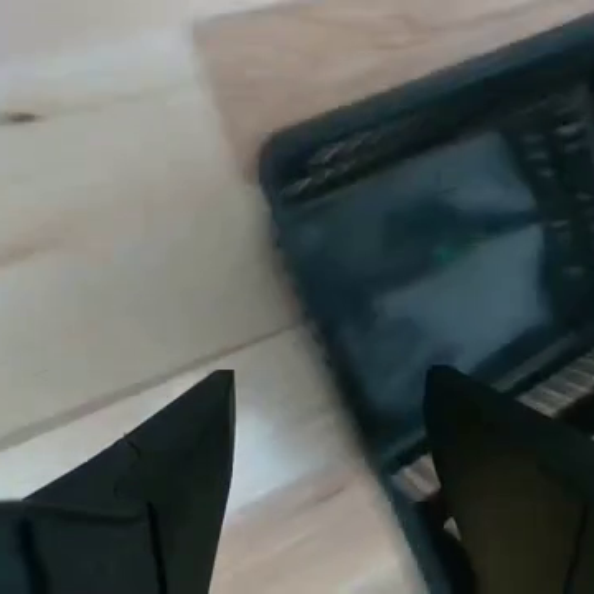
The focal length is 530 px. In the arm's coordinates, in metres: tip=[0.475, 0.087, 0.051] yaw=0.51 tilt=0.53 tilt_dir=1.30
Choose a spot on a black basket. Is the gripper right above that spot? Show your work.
Black basket: at (538, 208)
Spot straight below the gripper: (239, 360)
Offset right in the picture ≈ 0.116 m
Offset up in the picture ≈ 0.054 m
Picture right, in the arm's axes = (cos(yaw), sin(yaw)) = (cos(0.51), sin(0.51)) = (0.873, 0.488)
Picture up, in the arm's axes = (-sin(yaw), cos(yaw)) = (-0.488, 0.873)
Move = offset right × picture right + offset up × picture up = 0.116 × (0.873, 0.488) + 0.054 × (-0.488, 0.873) = (0.075, 0.104) m
Target = tip + move = (0.475, 0.087) + (0.075, 0.104) = (0.550, 0.191) m
Length of the move = √(0.075² + 0.104²) = 0.128 m
Lined up (within 0.02 m)? 0.128 ≥ 0.02, so no
